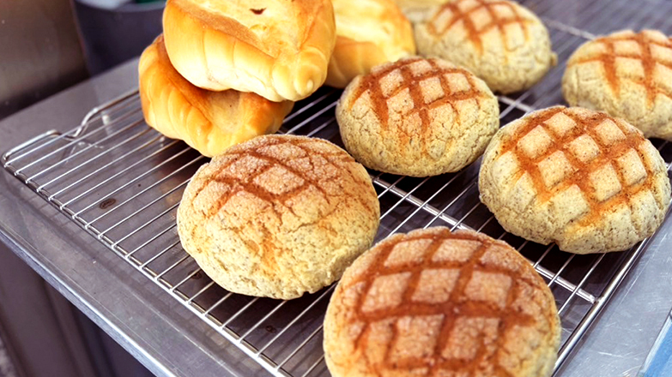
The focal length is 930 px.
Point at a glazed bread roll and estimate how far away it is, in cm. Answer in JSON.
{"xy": [441, 334], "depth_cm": 43.6}
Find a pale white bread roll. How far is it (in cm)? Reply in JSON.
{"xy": [251, 37], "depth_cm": 56.1}
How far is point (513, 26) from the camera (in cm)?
66.2
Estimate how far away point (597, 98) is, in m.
0.618
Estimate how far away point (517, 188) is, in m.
0.530
